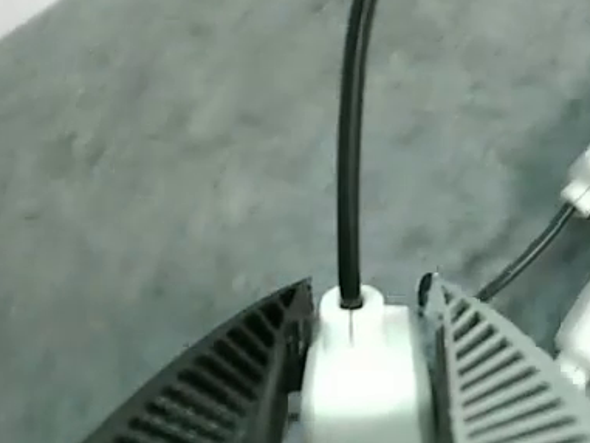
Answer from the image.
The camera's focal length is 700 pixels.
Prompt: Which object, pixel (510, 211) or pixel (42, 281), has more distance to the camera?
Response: Pixel (42, 281)

